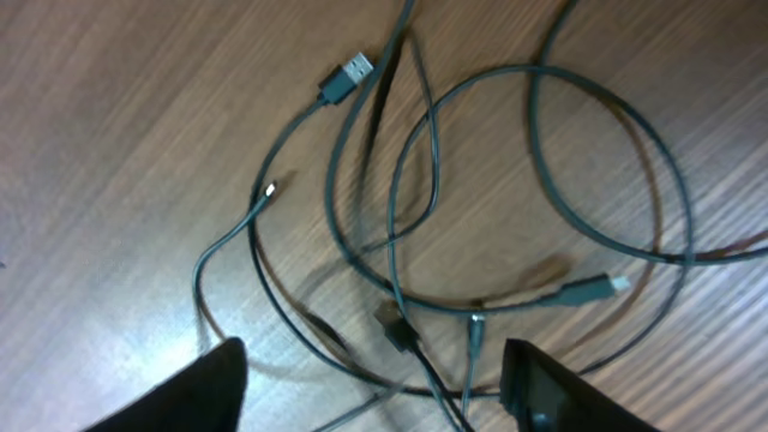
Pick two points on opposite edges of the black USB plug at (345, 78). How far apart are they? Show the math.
Real size ≈ 3.2 cm
Edge pixels: (324, 100), (365, 58)
Size in pixels = sqrt((365 - 324)^2 + (100 - 58)^2) = 59 px
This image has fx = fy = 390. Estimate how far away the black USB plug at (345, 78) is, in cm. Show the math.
Distance = focal length * real size / size in pixels = 390 * 3.2 / 59 = 21.2 cm
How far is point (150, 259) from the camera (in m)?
0.255
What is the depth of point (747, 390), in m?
0.202
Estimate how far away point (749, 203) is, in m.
0.193
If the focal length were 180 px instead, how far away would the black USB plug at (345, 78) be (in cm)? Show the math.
Distance = focal length * real size / size in pixels = 180 * 3.2 / 59 = 9.8 cm
